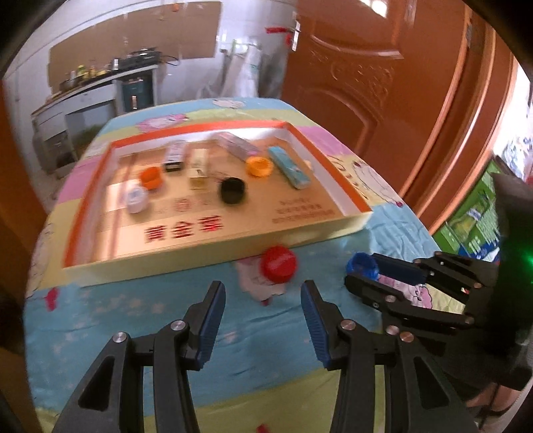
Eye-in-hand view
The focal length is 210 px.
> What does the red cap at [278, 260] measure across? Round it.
1in
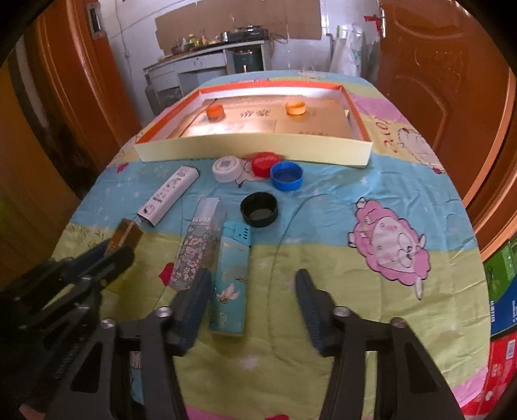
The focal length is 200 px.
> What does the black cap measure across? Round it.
1in
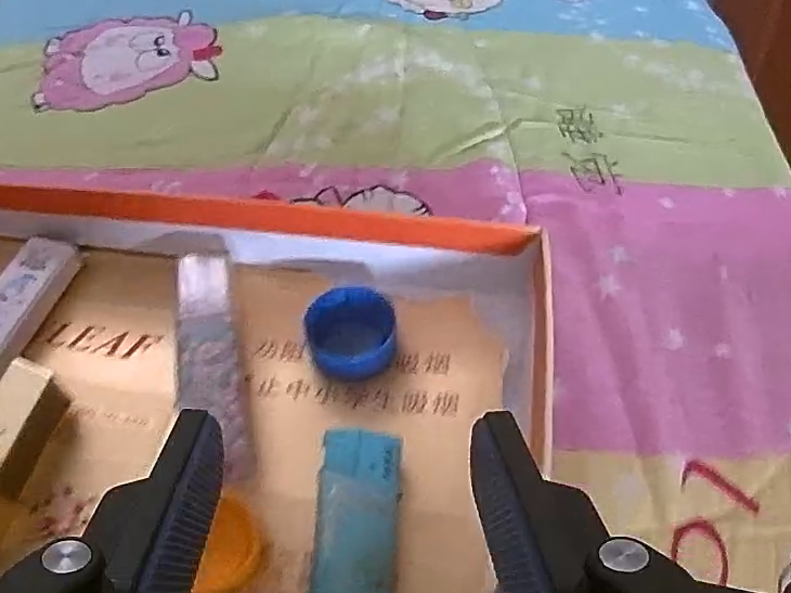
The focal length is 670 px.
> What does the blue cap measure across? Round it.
1in
